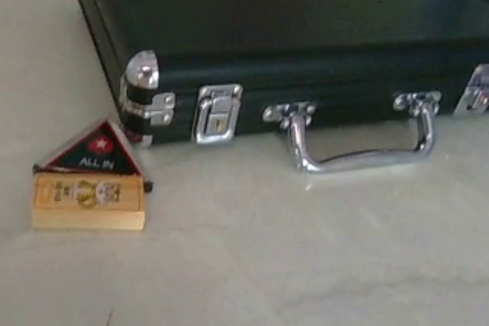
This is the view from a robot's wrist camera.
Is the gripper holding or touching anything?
No gripper is visible in the photo, and nothing is seen being held.
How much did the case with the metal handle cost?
Can't tell from the photo.
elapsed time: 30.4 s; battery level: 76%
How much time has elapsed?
30.4 s
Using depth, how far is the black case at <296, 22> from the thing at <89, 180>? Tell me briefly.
About 17.1 cm apart.
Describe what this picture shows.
A black case with silver metal fittings sits on a pale, smooth surface, next to a small wooden box-like block and a black and red triangular piece that reads "ALL IN".
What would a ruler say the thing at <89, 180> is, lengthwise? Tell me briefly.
Somewhere around 5.9 cm.
